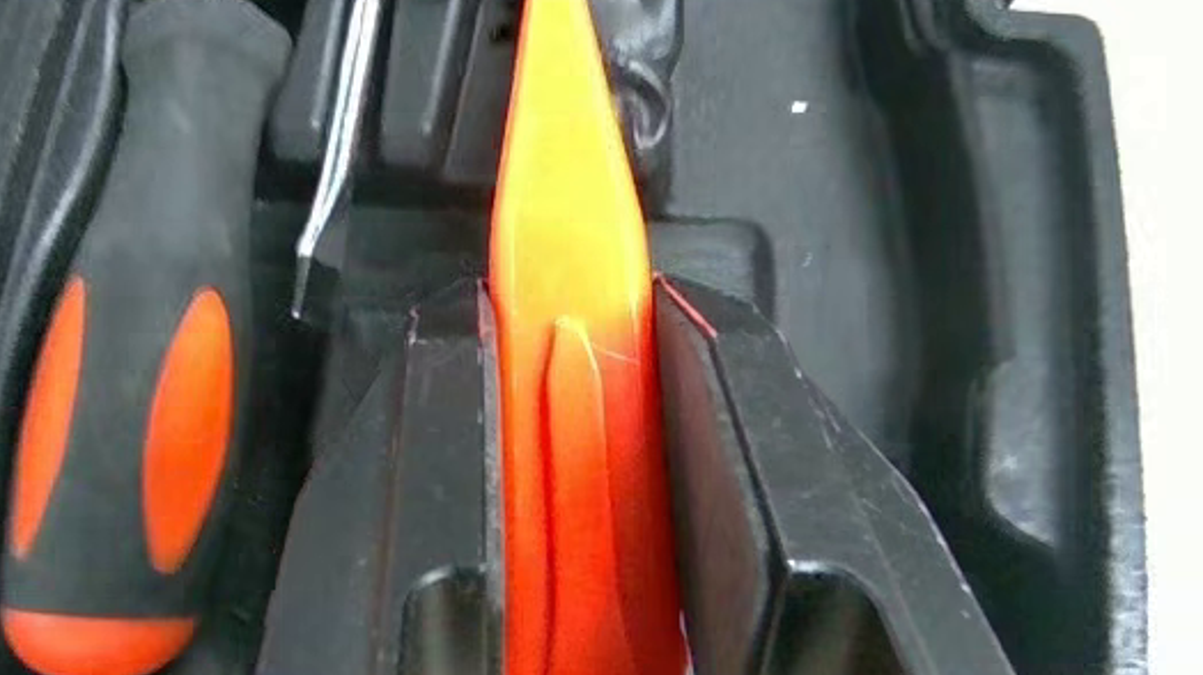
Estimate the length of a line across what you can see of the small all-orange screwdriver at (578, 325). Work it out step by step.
Actual size ≈ 1.5 cm
Endpoints: (494, 328), (653, 323)
Size in pixels = √((653 − 494)² + (328 − 323)²) = 159 px
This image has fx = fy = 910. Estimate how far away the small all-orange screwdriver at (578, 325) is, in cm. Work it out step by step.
Distance from the camera = focal length × actual size ÷ size in pixels = 910 × 1.5 ÷ 159 = 8.6 cm
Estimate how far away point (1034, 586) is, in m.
0.099
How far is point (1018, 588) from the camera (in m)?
0.100
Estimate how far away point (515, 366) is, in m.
0.084
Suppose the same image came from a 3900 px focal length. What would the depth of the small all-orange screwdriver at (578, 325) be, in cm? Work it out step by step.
Distance from the camera = focal length × actual size ÷ size in pixels = 3900 × 1.5 ÷ 159 = 36.8 cm
